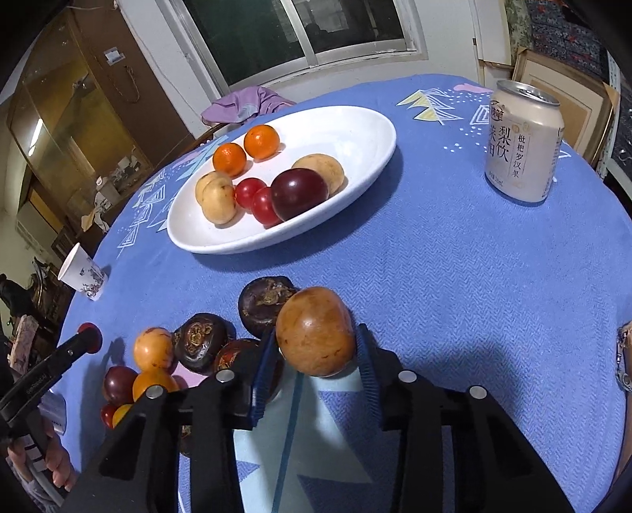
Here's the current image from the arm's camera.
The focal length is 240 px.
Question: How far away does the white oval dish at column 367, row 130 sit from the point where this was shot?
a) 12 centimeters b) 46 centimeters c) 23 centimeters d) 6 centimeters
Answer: c

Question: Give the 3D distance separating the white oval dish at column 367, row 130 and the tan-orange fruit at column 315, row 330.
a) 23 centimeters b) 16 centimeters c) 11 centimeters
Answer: a

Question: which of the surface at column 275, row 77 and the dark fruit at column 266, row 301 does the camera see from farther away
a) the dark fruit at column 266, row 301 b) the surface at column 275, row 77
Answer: b

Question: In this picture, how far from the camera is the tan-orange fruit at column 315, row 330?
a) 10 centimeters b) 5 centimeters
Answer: a

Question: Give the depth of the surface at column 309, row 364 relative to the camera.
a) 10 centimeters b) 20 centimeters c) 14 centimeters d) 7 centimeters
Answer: a

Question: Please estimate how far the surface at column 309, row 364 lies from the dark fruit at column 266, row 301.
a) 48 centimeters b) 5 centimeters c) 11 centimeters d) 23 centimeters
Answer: b

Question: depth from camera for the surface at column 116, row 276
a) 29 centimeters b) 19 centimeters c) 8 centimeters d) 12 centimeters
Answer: a

